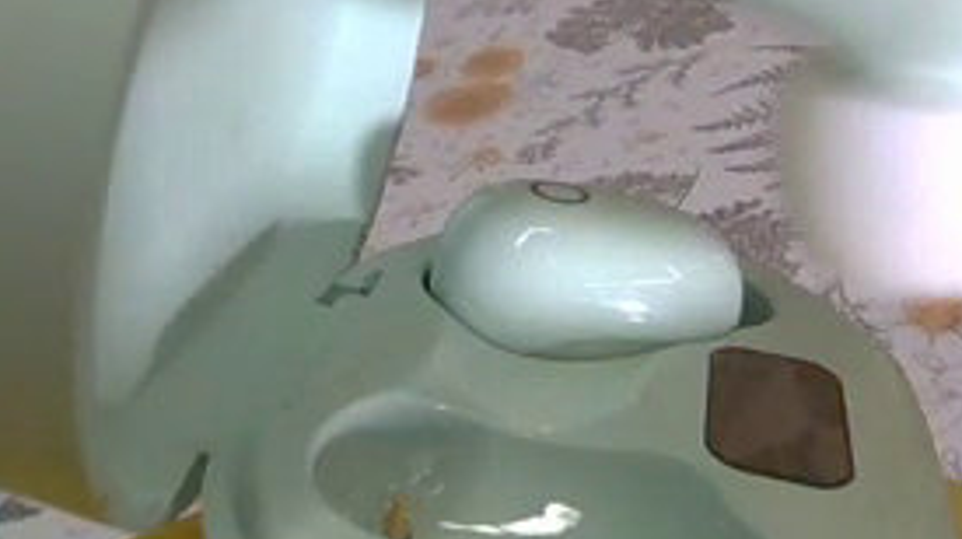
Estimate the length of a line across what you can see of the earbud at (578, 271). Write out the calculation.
Real size: about 2.1 cm
Opposite edges: (432, 271), (739, 271)
Apparent size = 739 - 432 = 307 px
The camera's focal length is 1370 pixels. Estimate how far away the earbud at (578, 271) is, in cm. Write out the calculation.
Distance from the camera = focal length * real size / apparent size = 1370 * 2.1 / 307 = 9.4 cm
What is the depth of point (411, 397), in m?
0.07
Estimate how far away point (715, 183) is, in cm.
50.2
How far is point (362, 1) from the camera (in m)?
0.10
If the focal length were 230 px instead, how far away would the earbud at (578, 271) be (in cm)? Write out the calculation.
Distance from the camera = focal length * real size / apparent size = 230 * 2.1 / 307 = 1.6 cm
